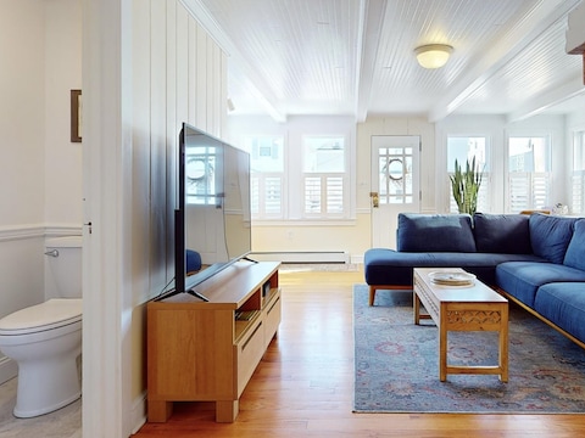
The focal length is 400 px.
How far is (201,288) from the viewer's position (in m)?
2.15

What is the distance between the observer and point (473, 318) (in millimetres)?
2152

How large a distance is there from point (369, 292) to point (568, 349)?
5.51ft

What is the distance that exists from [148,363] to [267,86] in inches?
133

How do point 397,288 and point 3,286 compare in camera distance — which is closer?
point 3,286

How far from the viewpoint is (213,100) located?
3031 millimetres

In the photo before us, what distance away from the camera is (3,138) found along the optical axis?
2429 millimetres

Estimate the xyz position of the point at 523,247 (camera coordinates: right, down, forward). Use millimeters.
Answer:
(2448, 303, 3998)

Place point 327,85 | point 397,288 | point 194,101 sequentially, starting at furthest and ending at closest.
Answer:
point 327,85
point 397,288
point 194,101

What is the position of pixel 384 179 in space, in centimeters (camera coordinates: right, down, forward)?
(148, -63, 622)

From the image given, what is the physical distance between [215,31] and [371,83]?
181 centimetres

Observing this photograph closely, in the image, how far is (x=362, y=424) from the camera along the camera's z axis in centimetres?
180

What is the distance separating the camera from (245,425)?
1.85m

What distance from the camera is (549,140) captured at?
5811 millimetres

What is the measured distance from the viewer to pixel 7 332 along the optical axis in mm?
1902

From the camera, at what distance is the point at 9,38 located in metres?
2.45

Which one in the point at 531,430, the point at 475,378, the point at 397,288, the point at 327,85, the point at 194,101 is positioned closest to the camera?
the point at 531,430

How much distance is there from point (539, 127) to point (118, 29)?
6.17 meters

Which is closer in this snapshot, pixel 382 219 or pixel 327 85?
pixel 327 85

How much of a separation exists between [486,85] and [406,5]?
2.15 metres

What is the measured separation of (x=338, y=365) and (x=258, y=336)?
55 cm

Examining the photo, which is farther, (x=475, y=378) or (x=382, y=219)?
(x=382, y=219)

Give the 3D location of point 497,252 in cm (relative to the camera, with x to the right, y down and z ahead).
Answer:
(219, 36, 405)
